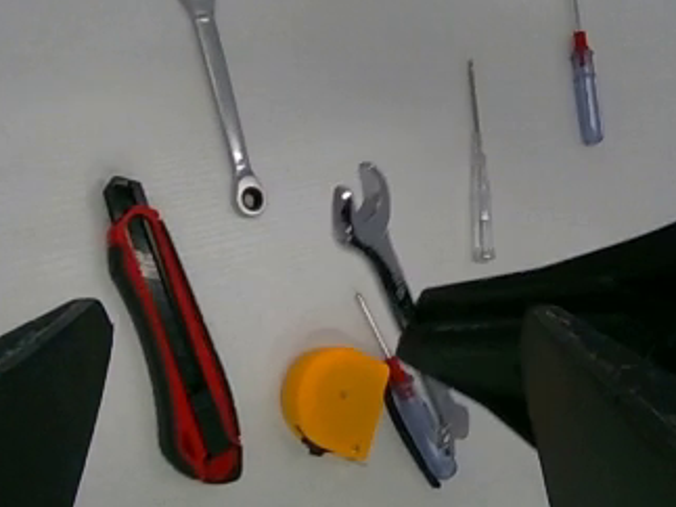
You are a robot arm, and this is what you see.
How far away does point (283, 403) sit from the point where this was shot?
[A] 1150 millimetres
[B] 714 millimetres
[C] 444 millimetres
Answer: [C] 444 millimetres
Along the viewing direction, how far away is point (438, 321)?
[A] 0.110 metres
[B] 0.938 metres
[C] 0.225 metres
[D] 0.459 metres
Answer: [C] 0.225 metres
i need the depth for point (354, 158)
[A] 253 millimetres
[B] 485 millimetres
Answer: [B] 485 millimetres
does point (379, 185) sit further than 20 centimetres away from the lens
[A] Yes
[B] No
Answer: [A] Yes
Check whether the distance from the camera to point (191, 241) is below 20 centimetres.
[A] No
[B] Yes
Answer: [A] No
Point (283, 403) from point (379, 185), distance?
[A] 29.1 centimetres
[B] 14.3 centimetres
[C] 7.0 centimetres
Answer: [B] 14.3 centimetres
